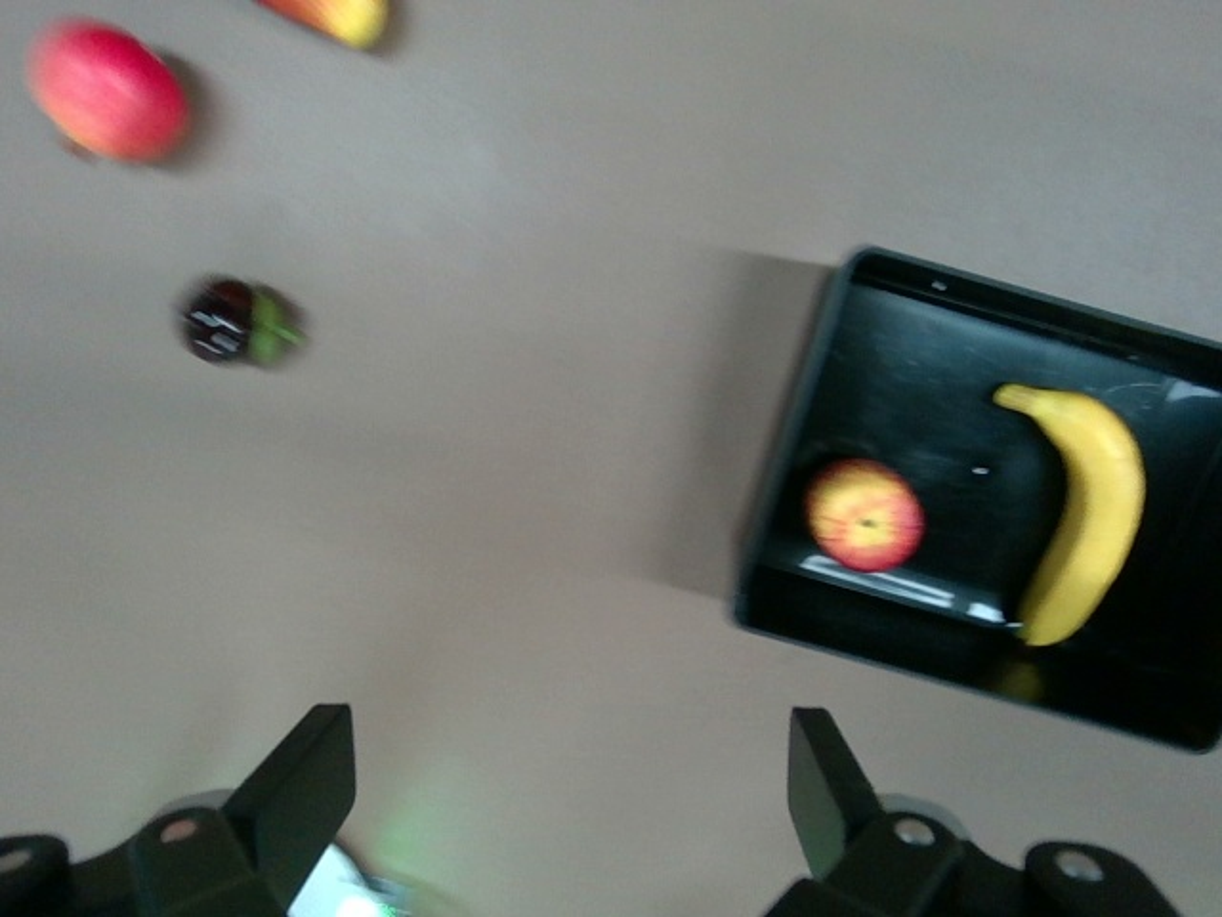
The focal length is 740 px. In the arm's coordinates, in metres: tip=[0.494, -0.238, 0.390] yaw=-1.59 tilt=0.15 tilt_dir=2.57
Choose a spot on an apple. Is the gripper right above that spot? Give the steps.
Apple: pixel (863, 511)
Spot straight below the gripper: (646, 436)
Error right in the image ≈ 0.142 m
Error up in the image ≈ -0.036 m
Image right, in the arm's axes = (cos(yaw), sin(yaw)) = (cos(-1.59), sin(-1.59)) = (-0.019, -1.000)
Image up, in the arm's axes = (-sin(yaw), cos(yaw)) = (1.000, -0.019)
Move = error right × image right + error up × image up = 0.142 × (-0.019, -1.000) + (-0.036) × (1.000, -0.019) = (-0.039, -0.141) m
Target = tip + move = (0.494, -0.238) + (-0.039, -0.141) = (0.455, -0.379) m
Distance to move = √((-0.039)² + (-0.141)²) = 0.146 m
Lined up (within 0.02 m)? 0.146 ≥ 0.02, so no
